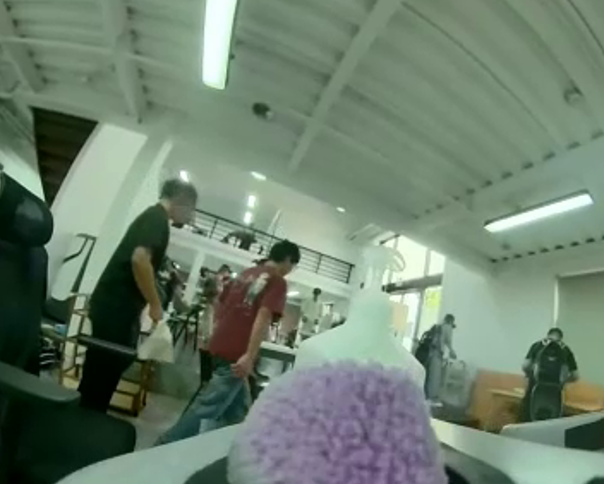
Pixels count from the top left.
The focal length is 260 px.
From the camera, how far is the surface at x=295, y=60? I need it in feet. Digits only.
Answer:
6.5
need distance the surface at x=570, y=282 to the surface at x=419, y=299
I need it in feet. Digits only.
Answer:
10.2
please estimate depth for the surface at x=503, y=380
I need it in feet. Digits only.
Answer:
9.6
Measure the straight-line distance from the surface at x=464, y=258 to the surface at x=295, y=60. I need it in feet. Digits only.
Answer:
12.4
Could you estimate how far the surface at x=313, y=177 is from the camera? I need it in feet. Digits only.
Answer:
11.0
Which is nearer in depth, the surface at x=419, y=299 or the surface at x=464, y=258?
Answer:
surface at x=464, y=258
